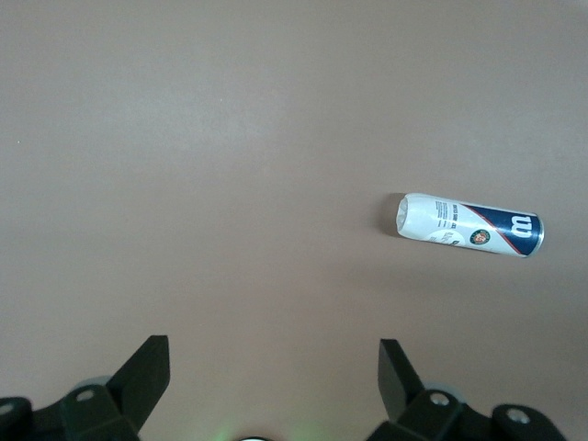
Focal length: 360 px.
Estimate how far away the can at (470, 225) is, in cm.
54.4
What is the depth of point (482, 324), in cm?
64.7
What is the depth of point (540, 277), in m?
0.630
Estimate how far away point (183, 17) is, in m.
0.581
